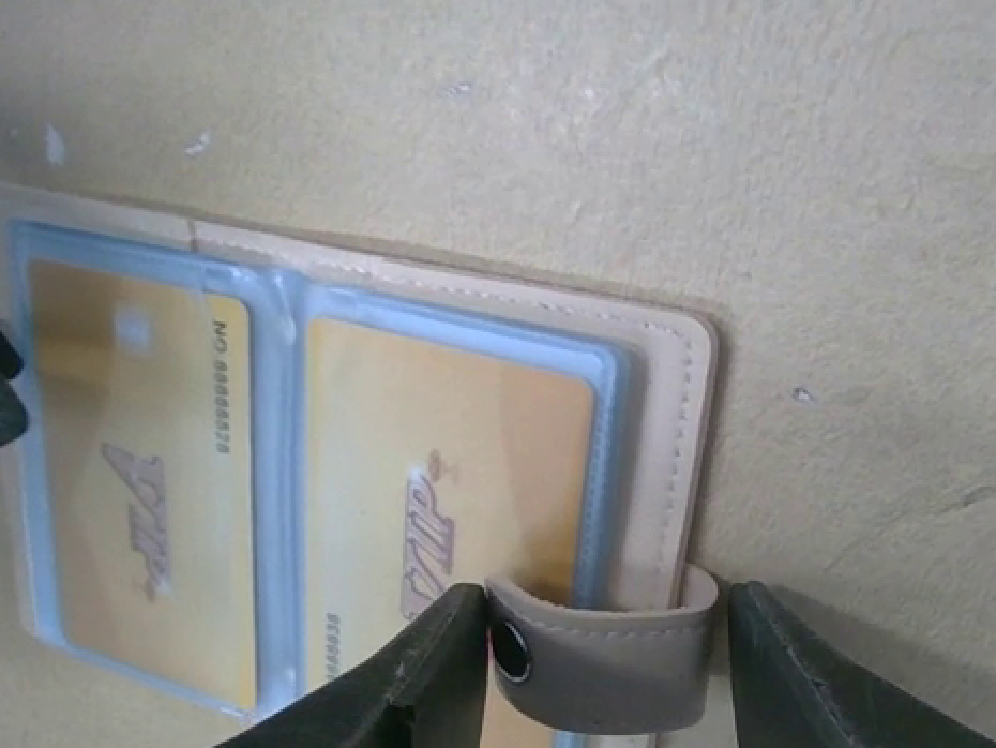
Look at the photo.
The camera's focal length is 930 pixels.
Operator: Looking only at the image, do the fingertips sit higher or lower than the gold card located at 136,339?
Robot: lower
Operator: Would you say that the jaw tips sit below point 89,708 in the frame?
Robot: no
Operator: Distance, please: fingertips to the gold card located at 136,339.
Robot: 109 mm
